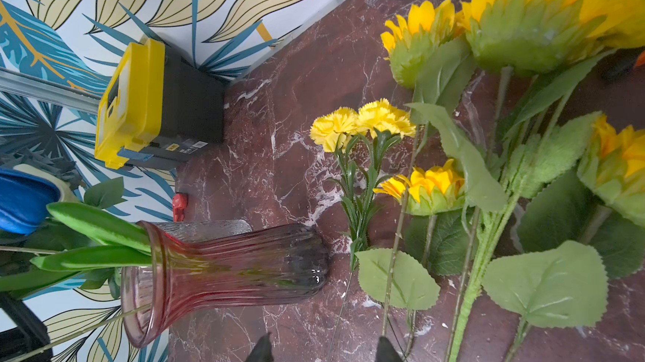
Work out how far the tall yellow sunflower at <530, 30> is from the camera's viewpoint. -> About 0.164 m from the camera.
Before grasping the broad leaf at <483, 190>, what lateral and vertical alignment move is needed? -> 0.121 m to the right and 0.015 m up, then it's aligned.
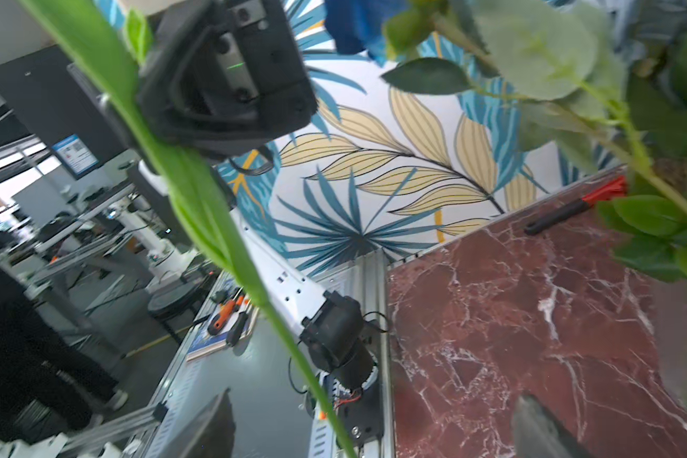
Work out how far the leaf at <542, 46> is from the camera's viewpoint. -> About 0.151 m from the camera.
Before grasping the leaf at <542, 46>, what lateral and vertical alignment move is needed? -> 0.072 m to the right and 0.078 m up, then it's aligned.
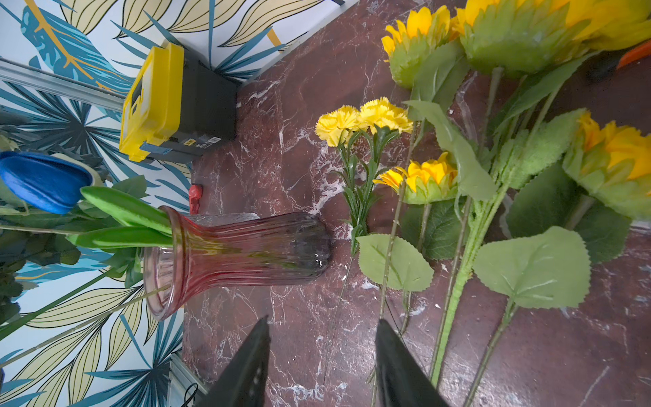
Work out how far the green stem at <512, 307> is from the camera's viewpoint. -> About 0.216 m from the camera.
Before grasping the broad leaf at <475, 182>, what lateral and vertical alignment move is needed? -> 0.126 m to the right and 0.017 m up, then it's aligned.
